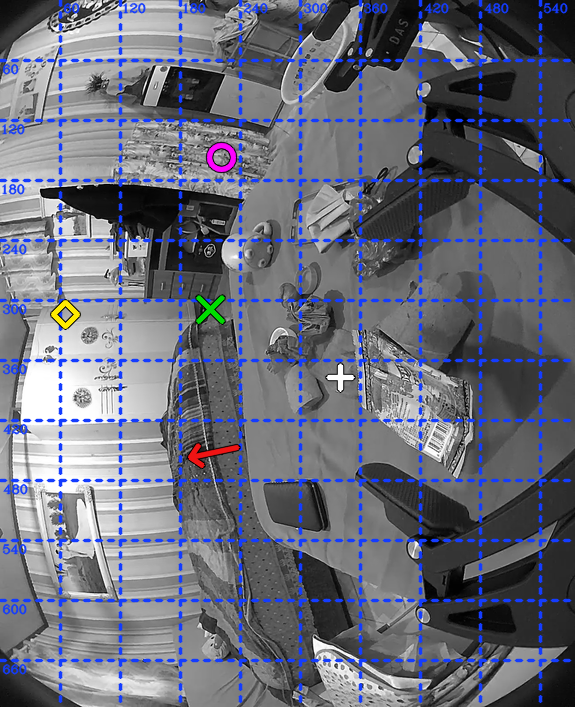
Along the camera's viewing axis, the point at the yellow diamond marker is 249.6 cm out.
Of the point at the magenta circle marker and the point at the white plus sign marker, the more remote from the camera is the point at the magenta circle marker.
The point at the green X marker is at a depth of 289.0 cm.
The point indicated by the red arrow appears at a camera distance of 116.5 cm.
